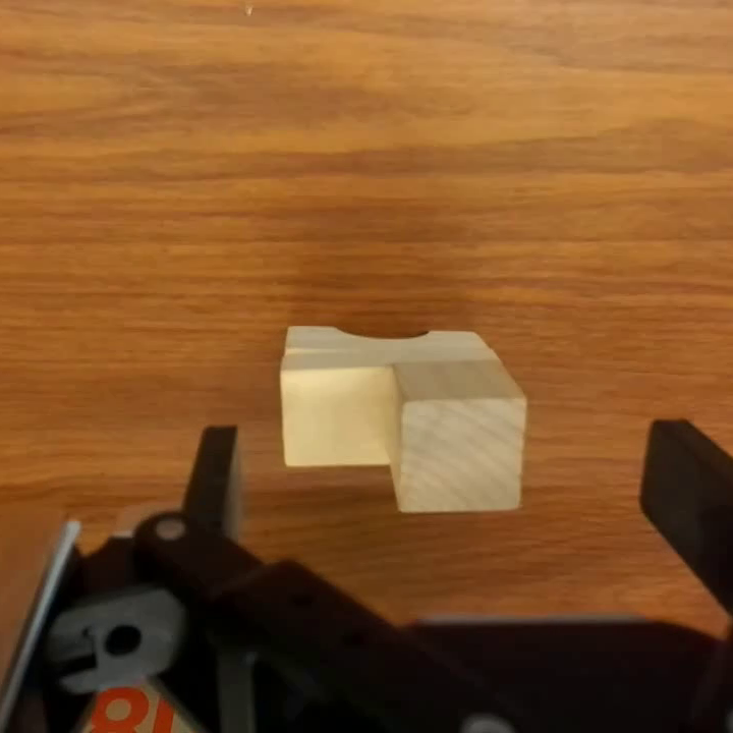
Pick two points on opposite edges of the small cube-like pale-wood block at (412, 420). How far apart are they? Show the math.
Real size ≈ 6.7 cm
Edge pixels: (282, 416), (525, 424)
Size in pixels = sqrt((525 - 282)^2 + (424 - 416)^2) = 243 px
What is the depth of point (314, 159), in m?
0.232
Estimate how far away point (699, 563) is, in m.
0.140
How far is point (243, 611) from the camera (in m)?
0.089
